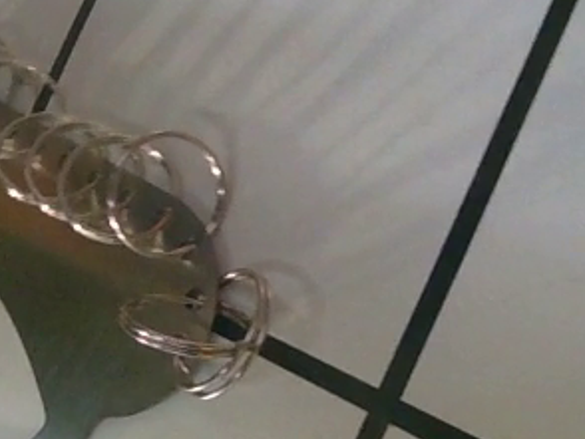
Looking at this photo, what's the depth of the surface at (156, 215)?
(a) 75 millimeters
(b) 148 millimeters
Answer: (b)
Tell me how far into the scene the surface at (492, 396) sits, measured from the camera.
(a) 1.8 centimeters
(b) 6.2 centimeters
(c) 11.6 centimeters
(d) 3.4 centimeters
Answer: (c)
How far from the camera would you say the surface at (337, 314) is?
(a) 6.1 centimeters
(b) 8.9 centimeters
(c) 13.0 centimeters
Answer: (c)
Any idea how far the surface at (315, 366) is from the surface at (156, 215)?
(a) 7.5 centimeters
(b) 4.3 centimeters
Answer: (b)
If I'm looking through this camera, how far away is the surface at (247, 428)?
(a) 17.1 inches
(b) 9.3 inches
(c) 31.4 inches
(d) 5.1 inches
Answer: (d)
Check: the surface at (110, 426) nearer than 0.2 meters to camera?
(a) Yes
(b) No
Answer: (a)
